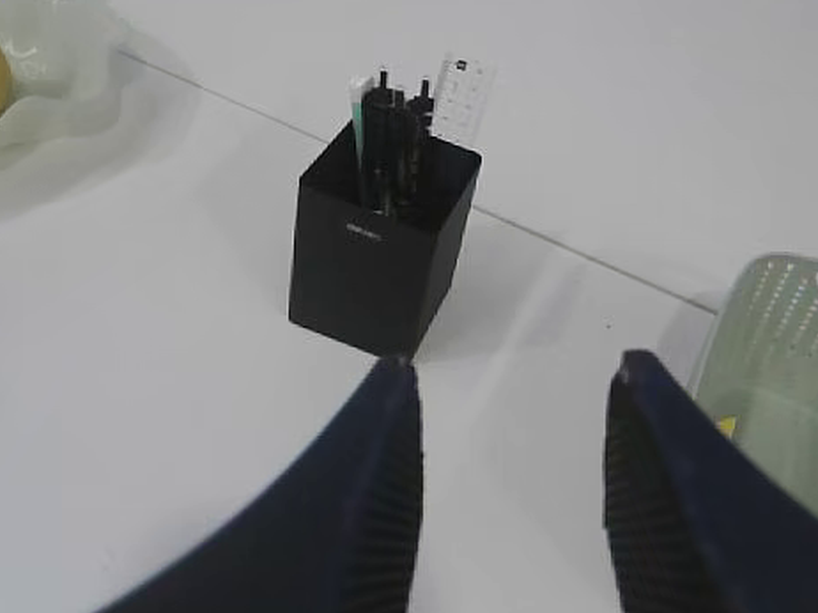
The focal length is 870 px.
Q1. Horizontal alignment with the holder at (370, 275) requires moving which way, left or right?
A1. Left

